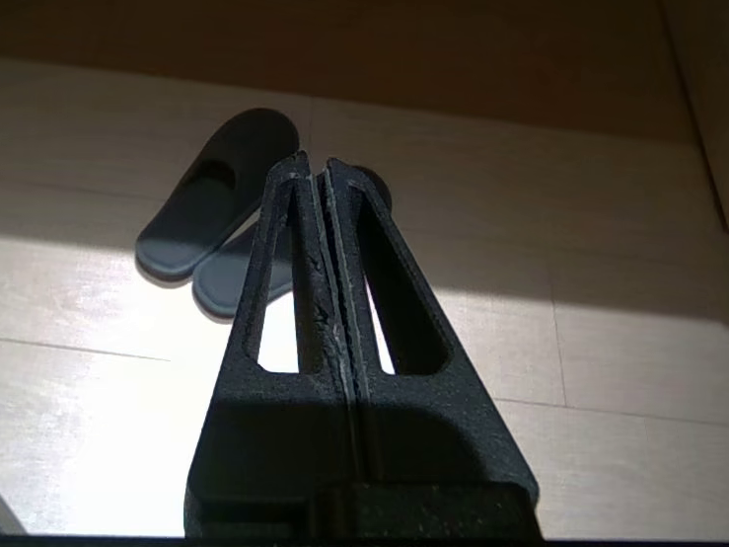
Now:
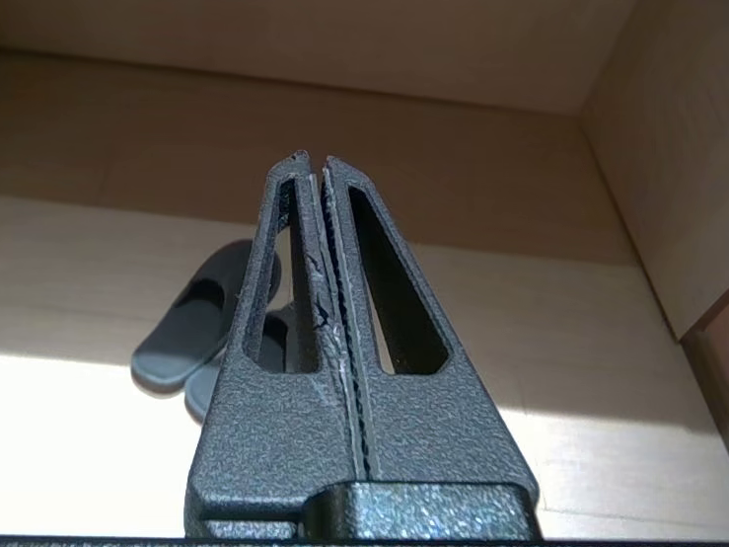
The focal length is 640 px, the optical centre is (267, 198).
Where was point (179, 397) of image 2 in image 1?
[187, 287]
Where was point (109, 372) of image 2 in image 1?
[113, 259]
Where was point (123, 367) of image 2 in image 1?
[127, 253]
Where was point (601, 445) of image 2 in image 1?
[630, 341]
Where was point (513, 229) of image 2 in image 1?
[560, 99]
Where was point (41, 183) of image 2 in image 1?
[30, 39]
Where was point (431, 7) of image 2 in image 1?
out of view
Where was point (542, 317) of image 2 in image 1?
[582, 201]
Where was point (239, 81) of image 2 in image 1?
out of view
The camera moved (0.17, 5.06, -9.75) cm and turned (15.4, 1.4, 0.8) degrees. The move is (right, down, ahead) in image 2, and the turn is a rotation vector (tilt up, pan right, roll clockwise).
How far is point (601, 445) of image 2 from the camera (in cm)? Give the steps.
Same point in image 1: (630, 341)
Lens distortion: small
Without the rotation = (630, 341) rotated by (-15.4, -1.4, -0.8) degrees = (649, 529)
Parallax in y = 529 - 445 = 84 px
Pixels from centre = 529 - 198 = 331 px
Depth = (focal length * move down - pixels from centre * move ahead) / parallax = (640 * 5.06 - 331 * (-9.75)) / 84 = (3238.4 - (-3227.25)) / 84 = 6465.65 / 84 = 77.0 cm
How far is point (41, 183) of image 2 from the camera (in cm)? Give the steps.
Same point in image 1: (30, 39)
Lens distortion: small
Without the rotation = (30, 39) rotated by (-15.4, -1.4, -0.8) degrees = (18, 217)
Parallax in y = 217 - 183 = 34 px
Pixels from centre = 217 - 198 = 19 px
Depth = (focal length * move down - pixels from centre * move ahead) / parallax = (640 * 5.06 - 19 * (-9.75)) / 34 = (3238.4 - (-185.25)) / 34 = 3423.65 / 34 = 100.7 cm
